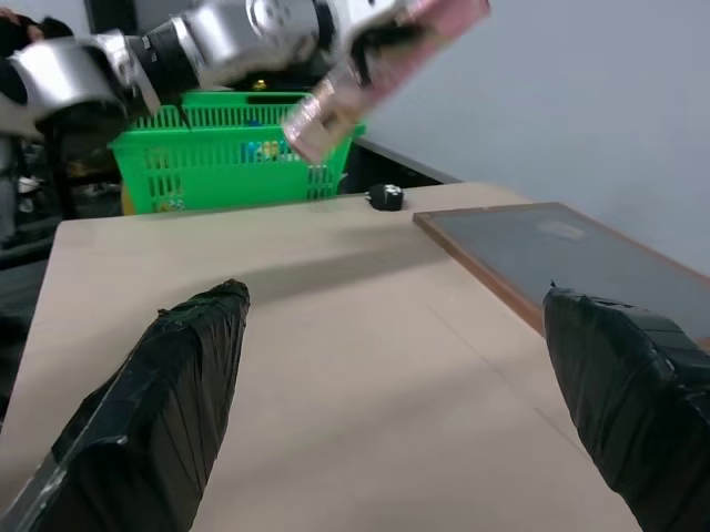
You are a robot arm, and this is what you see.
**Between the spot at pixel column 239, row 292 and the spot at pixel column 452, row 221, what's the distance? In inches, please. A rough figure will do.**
22 inches.

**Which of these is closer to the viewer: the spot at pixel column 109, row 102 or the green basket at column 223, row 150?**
The spot at pixel column 109, row 102.

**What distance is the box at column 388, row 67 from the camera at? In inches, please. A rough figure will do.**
15 inches.

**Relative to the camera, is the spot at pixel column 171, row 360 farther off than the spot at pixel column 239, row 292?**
No.

